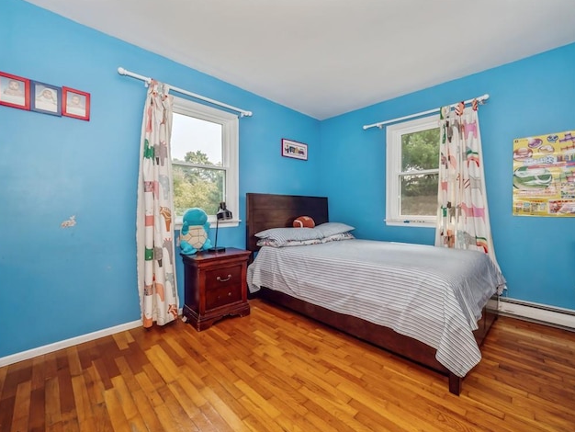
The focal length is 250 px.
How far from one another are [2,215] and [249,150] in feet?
7.03

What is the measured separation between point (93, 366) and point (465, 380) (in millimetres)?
2354

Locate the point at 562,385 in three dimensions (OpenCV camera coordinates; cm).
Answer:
(160, 99, 148)

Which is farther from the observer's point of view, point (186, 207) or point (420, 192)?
point (420, 192)

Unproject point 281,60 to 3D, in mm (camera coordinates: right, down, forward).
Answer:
(-58, -1489, 2405)

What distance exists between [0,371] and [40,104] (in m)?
1.77

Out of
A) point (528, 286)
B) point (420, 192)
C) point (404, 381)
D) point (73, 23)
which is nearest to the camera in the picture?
point (404, 381)

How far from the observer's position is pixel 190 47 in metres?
2.19

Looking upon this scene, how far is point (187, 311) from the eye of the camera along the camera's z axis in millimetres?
2310

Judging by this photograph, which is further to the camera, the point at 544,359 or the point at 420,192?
the point at 420,192

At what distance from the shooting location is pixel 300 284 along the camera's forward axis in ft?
7.55

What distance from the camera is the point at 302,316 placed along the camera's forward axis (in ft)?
8.09

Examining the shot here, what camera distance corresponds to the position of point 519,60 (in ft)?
7.89

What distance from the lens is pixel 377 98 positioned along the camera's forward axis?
3266mm

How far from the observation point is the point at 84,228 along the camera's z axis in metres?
1.93

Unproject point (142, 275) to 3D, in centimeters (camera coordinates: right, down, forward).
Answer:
(-123, 50, 213)

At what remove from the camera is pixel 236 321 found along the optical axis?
7.62 feet

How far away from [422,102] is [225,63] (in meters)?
2.29

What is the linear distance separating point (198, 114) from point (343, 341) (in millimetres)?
2535

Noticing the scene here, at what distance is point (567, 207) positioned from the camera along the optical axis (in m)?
2.20

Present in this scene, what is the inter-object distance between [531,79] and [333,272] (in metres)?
2.57

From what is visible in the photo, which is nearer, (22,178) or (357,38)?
(22,178)

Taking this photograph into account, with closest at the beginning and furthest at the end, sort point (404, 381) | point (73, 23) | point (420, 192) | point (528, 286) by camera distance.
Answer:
point (404, 381)
point (73, 23)
point (528, 286)
point (420, 192)
